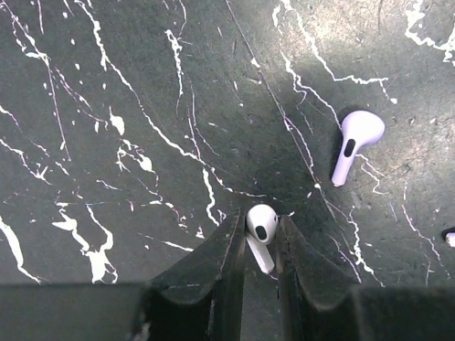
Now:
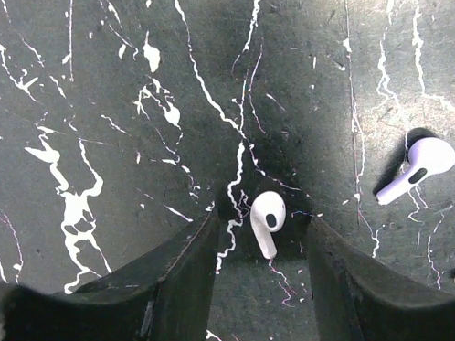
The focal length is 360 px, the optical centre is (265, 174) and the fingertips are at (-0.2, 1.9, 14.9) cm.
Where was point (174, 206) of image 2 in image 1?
[171, 239]
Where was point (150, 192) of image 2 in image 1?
[149, 233]
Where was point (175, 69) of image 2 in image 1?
[137, 127]
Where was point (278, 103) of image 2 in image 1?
[220, 127]
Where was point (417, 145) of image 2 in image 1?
[345, 122]
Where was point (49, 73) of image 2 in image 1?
[54, 160]
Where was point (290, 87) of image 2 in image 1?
[224, 111]
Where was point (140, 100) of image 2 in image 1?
[119, 159]
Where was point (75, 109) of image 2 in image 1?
[77, 181]
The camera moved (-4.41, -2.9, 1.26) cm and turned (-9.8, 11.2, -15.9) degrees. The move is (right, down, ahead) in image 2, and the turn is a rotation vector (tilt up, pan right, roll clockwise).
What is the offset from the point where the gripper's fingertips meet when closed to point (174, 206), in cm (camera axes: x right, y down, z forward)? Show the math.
Same point in image 1: (171, 239)
Lens distortion: small
Without the rotation = (171, 239) rotated by (9.8, -11.2, 15.9) degrees = (86, 140)
Shift in x = 86 - 174 = -88 px
Pixels from centre = 86 - 265 = -179 px
Depth = (focal length * move right - pixels from centre * move ahead) / shift = (360 * (-4.41) - (-179) * 1.26) / (-88) = (-1587.6 - (-225.54)) / (-88) = -1362.06 / (-88) = 15.5 cm
Right of the camera = (x - centre x) * depth / focal length = (174 - 265) * 15.5 / 360 = -3.9 cm
Down from the camera = (y - centre y) * depth / focal length = (206 - 174) * 15.5 / 360 = 1.4 cm
Offset = (right, down, depth) - fingertips = (-3.9, 1.4, 15.5) - (-0.2, 1.9, 14.9) = (-3.7, -0.5, 0.6) cm
Between the fingers? maybe
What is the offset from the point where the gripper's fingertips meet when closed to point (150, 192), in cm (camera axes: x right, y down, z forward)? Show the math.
Same point in image 1: (149, 233)
Lens distortion: small
Without the rotation = (149, 233) rotated by (9.8, -11.2, 15.9) degrees = (62, 127)
Shift in x = 62 - 150 = -88 px
Pixels from centre = 62 - 265 = -203 px
Depth = (focal length * move right - pixels from centre * move ahead) / shift = (360 * (-4.41) - (-203) * 1.26) / (-88) = (-1587.6 - (-255.78)) / (-88) = -1331.82 / (-88) = 15.1 cm
Right of the camera = (x - centre x) * depth / focal length = (150 - 265) * 15.1 / 360 = -4.8 cm
Down from the camera = (y - centre y) * depth / focal length = (192 - 174) * 15.1 / 360 = 0.8 cm
Offset = (right, down, depth) - fingertips = (-4.8, 0.8, 15.1) - (-0.2, 1.9, 14.9) = (-4.6, -1.1, 0.2) cm
Between the fingers? maybe
